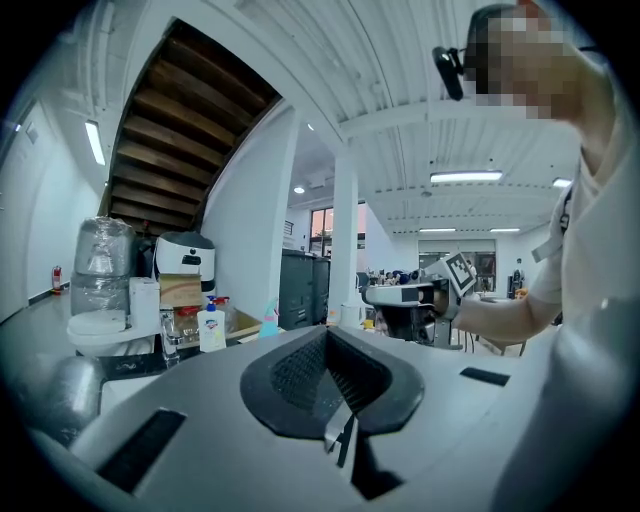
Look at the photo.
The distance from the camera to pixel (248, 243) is 4 feet.
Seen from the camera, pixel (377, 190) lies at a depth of 10 feet.
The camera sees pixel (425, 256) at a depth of 15 feet.
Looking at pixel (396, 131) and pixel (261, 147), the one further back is pixel (396, 131).
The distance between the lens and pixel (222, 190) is 5 feet.
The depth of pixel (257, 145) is 4 feet.
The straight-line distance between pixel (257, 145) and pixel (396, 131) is 6 feet.
